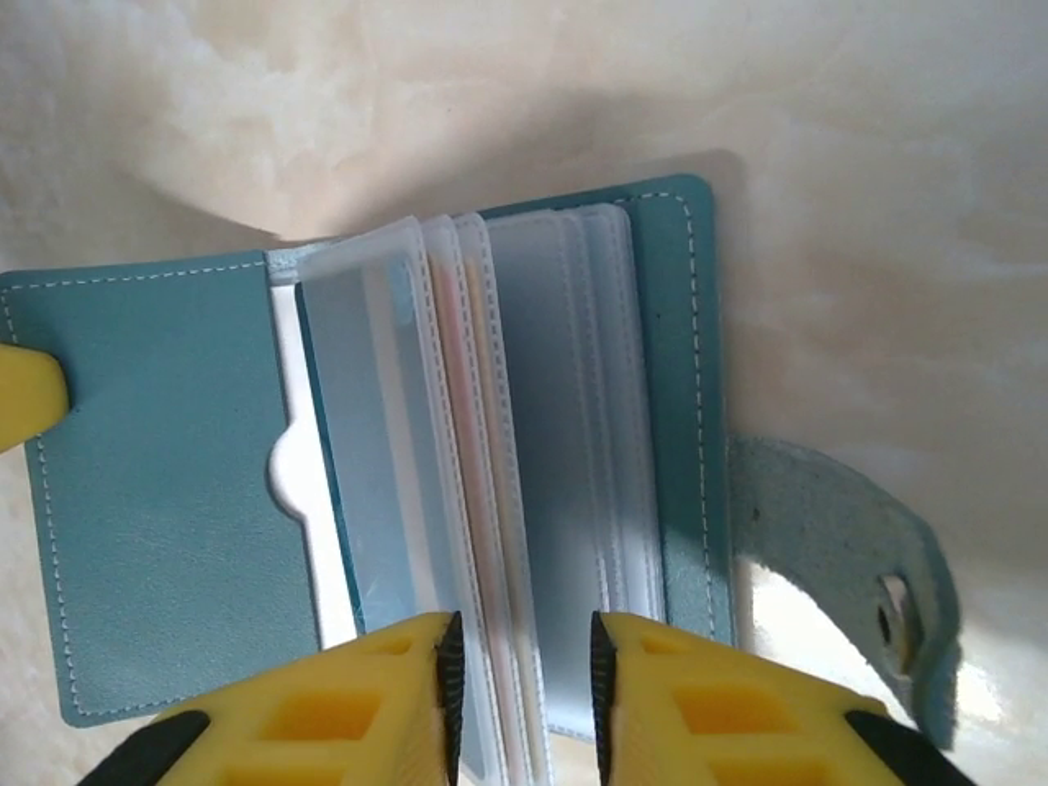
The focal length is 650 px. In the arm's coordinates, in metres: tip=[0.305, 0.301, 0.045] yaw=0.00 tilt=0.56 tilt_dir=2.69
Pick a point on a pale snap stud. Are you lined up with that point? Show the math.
Pale snap stud: pixel (893, 611)
Going straight down, the gripper lands at: (581, 588)
Gap right in the image: about 0.047 m
Gap up in the image: about -0.001 m
Image right, in the arm's axes = (cos(yaw), sin(yaw)) = (cos(0.00), sin(0.00)) = (1.000, 0.000)
Image up, in the arm's axes = (-sin(yaw), cos(yaw)) = (0.000, 1.000)
Move = gap right * image right + gap up * image up = 0.047 * (1.000, 0.000) + (-0.001) * (0.000, 1.000) = (0.047, -0.001) m
Goal = tip + move = (0.305, 0.301) + (0.047, -0.001) = (0.352, 0.300) m
Length of the move = sqrt(0.047^2 + (-0.001)^2) = 0.047 m
Lined up (within 0.02 m)? 0.047 >= 0.02, so no
